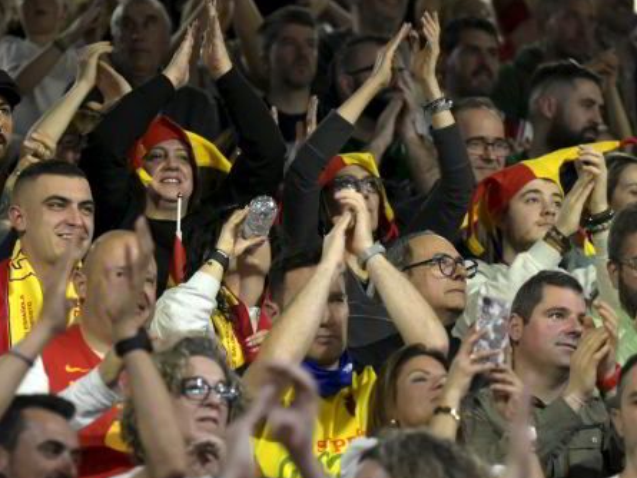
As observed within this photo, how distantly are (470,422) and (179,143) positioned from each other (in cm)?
208

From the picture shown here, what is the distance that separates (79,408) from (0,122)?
2520 mm

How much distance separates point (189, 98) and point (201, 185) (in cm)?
77

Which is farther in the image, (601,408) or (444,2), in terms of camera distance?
(444,2)

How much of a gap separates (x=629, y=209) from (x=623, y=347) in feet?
2.07

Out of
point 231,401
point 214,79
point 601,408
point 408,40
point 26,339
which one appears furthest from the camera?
point 408,40

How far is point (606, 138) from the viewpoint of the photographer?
1519cm

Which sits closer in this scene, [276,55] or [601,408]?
[601,408]

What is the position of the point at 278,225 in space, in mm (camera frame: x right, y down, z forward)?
(-109, -37, 12540)

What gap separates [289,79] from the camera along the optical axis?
14.6 m

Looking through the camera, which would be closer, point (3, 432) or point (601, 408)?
point (3, 432)

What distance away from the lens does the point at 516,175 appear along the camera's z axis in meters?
13.0

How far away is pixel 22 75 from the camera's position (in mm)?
14906

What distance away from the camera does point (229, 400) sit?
9.07 m

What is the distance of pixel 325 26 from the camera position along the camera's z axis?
54.2ft

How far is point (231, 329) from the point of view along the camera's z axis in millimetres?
11209

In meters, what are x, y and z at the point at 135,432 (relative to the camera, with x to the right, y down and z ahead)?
(-0.34, 0.36, 8.65)

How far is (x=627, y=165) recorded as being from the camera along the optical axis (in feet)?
43.8

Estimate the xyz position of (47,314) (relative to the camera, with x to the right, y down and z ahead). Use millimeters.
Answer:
(-444, 123, 7550)

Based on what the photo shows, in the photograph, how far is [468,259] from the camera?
41.8ft

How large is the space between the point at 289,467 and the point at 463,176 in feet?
10.7

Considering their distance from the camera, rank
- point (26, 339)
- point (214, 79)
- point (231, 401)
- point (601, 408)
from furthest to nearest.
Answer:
point (214, 79) → point (601, 408) → point (231, 401) → point (26, 339)

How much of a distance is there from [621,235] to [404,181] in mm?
2044
